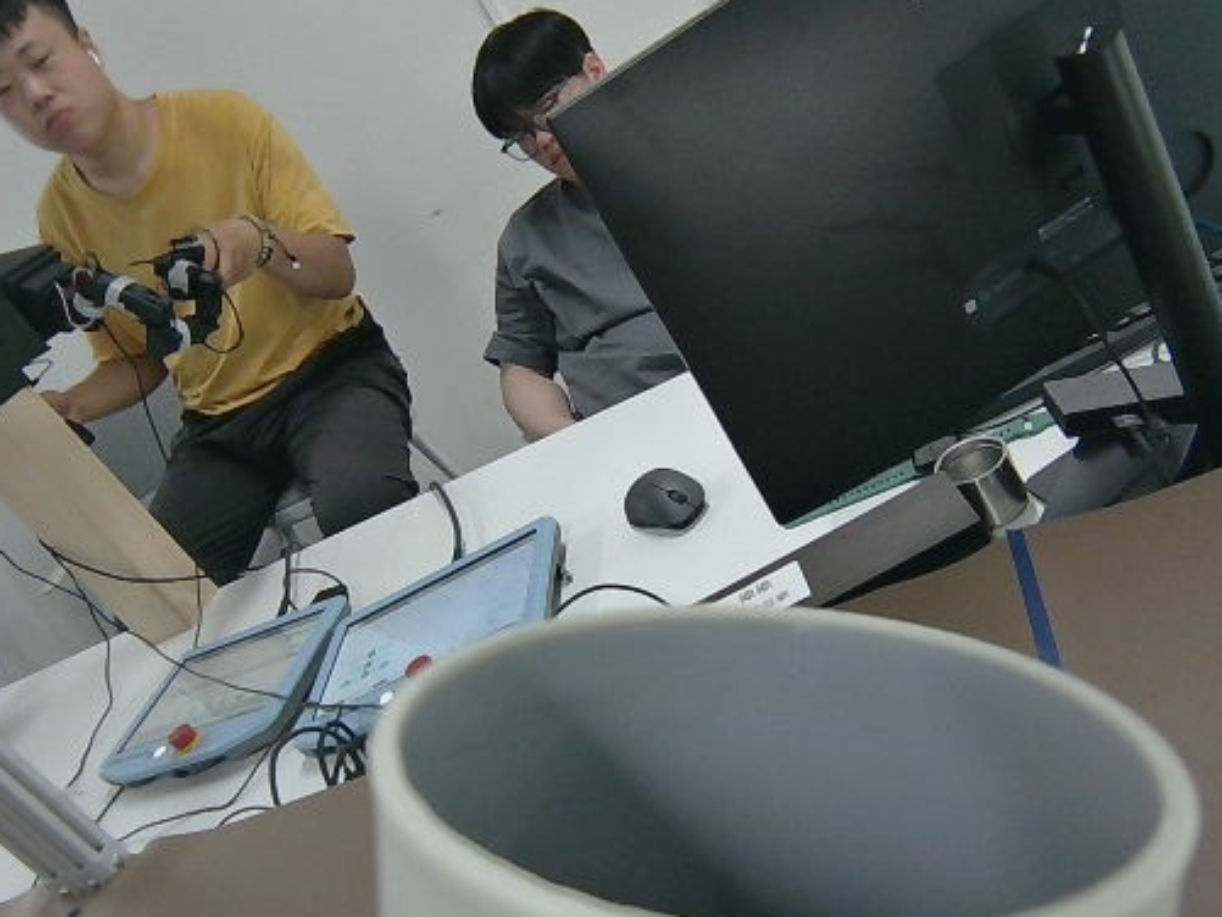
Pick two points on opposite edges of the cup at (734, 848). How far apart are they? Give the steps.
True span ≈ 7.6 cm
Edges: (376, 848), (1191, 848)
Apparent span = 1191 − 376 = 815 px
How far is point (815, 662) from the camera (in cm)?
15.3
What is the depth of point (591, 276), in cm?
176.2
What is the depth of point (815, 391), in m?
0.731
